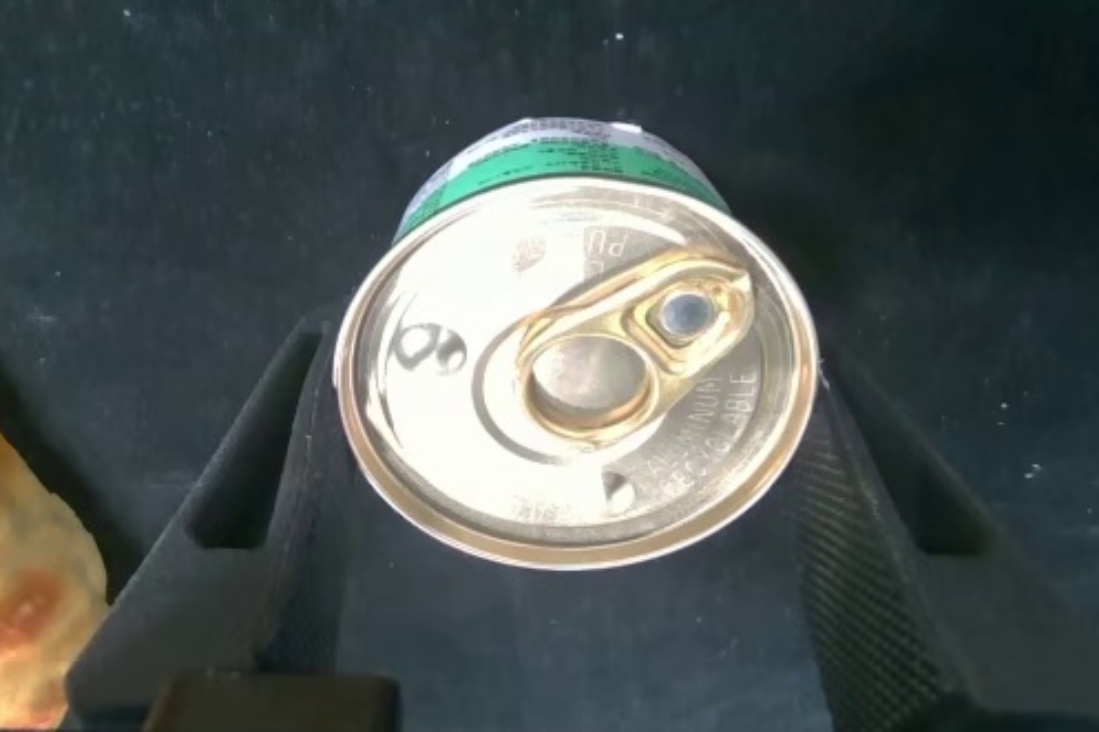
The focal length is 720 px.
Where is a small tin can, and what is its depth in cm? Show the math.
Pixel: (578, 350)
Edges: (411, 521), (724, 208)
Apparent size = sqrt((724 - 411)**2 + (521 - 208)**2) = 443 px
True size ~ 6.5 cm
Depth = focal length * true size / apparent size = 720 * 6.5 / 443 = 10.6 cm
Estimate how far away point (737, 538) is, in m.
0.159
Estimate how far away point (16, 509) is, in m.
0.152
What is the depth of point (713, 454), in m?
0.111
